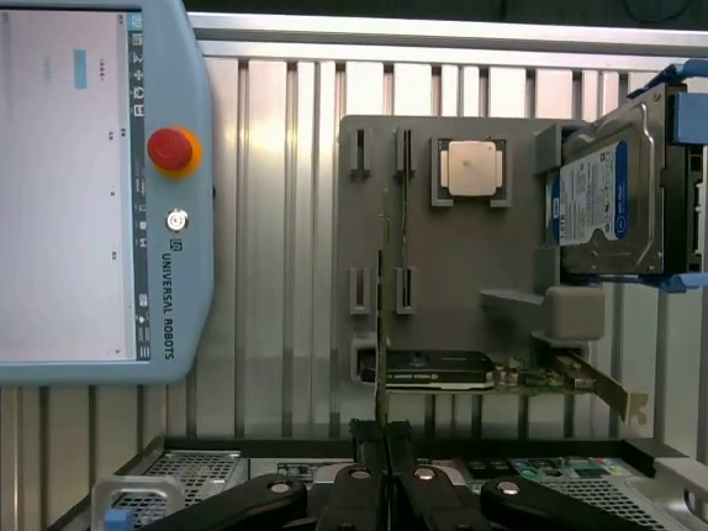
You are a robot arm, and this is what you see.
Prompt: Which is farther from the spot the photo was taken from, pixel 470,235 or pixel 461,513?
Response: Pixel 470,235

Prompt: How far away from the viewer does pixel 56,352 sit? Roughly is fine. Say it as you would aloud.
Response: Three hundred sixty-nine millimetres

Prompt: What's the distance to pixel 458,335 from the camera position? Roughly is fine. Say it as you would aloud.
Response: Three hundred ninety-five millimetres

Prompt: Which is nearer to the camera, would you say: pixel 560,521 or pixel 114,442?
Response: Pixel 560,521

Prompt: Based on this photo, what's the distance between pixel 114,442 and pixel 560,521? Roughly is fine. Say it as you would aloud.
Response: Four hundred four millimetres

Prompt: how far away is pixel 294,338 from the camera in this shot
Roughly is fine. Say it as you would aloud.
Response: Four hundred two millimetres

